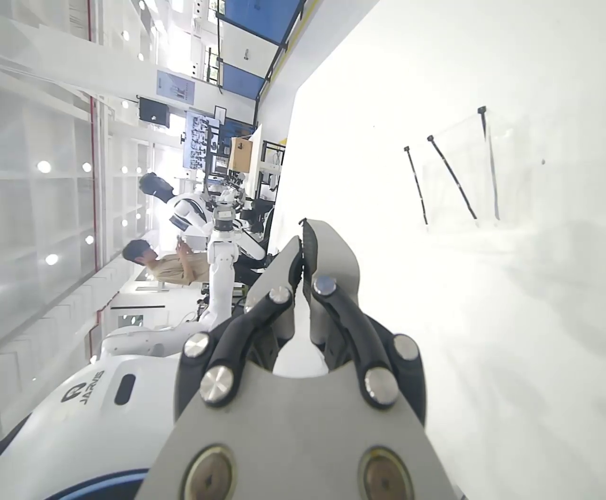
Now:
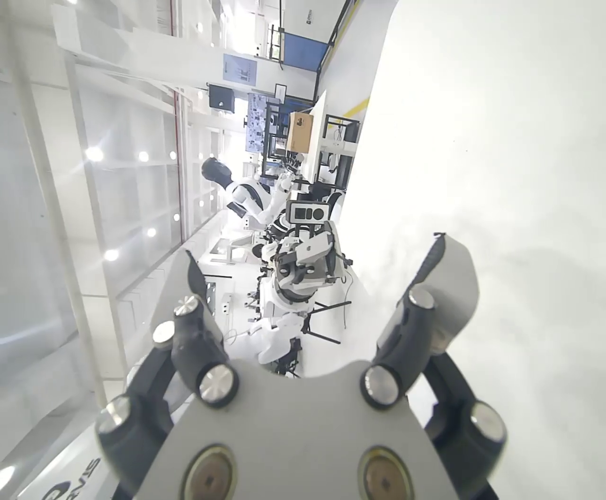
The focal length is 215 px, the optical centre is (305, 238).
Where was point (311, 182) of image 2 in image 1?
[253, 198]
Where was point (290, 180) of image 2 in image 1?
[233, 196]
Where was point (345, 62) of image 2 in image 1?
[277, 98]
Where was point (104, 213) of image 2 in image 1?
out of view
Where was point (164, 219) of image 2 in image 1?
[71, 243]
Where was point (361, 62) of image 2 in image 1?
[289, 102]
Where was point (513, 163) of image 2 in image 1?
[331, 184]
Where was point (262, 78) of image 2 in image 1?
[200, 99]
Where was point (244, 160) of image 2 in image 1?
[180, 176]
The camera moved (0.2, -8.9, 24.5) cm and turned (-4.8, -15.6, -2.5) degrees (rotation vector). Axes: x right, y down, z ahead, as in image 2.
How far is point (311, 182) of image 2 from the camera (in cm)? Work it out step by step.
Match in image 1: (253, 198)
Lens distortion: small
With the camera's turn undone = (253, 198) rotated by (4.8, 15.6, 2.5) degrees = (314, 179)
Disparity in x = 314 − 311 = 3 px, too small to triangulate
Depth by eye ≈ 152.5 cm
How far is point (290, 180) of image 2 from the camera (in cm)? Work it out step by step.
Match in image 1: (233, 196)
Lens distortion: small
With the camera's turn undone = (233, 196) rotated by (4.8, 15.6, 2.5) degrees = (295, 178)
Disparity in x = 295 − 290 = 5 px, too small to triangulate
Depth by eye ≈ 153.4 cm
